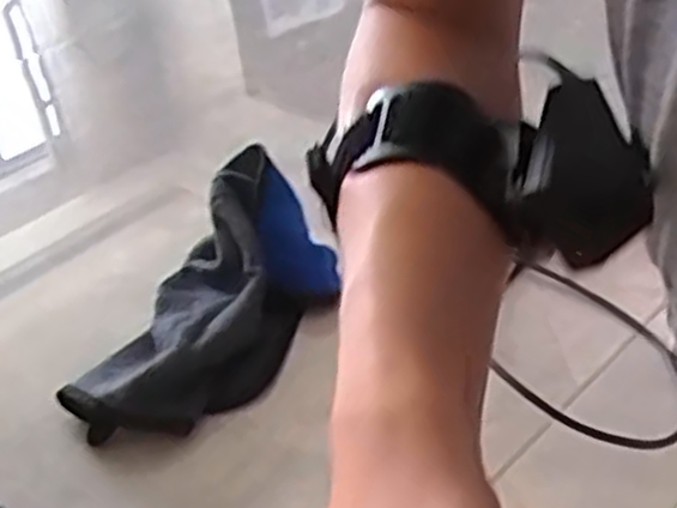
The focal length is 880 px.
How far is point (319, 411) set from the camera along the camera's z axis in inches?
21.31

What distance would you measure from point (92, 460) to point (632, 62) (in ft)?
1.33

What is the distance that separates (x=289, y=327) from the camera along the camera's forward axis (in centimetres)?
59.7

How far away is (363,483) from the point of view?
0.19 metres

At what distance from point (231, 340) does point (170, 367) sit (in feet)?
0.15

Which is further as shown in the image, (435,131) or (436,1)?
(436,1)

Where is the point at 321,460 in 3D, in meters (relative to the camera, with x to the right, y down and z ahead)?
(-0.010, 0.120, 0.511)

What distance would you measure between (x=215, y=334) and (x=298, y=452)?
0.308 feet

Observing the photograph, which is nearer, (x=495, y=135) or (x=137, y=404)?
(x=495, y=135)

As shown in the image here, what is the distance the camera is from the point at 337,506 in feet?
0.63

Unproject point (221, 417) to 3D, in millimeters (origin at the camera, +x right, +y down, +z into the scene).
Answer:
(-73, 101, 543)

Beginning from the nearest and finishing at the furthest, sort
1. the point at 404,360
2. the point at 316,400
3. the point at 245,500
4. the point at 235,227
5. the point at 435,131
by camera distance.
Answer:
the point at 404,360 → the point at 435,131 → the point at 245,500 → the point at 316,400 → the point at 235,227

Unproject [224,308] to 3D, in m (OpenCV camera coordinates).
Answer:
(-0.075, 0.036, 0.576)

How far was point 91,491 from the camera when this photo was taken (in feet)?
1.66

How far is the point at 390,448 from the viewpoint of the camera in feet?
0.63

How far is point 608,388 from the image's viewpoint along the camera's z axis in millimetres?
537

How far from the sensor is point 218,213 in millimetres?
615

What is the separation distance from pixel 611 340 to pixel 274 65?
54.9 centimetres

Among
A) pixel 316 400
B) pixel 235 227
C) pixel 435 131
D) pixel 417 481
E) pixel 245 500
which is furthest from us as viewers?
pixel 235 227

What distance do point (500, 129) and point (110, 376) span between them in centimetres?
34.8

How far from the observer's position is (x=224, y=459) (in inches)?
20.45

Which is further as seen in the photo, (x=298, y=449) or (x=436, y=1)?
(x=298, y=449)

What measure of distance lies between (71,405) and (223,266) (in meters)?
0.14
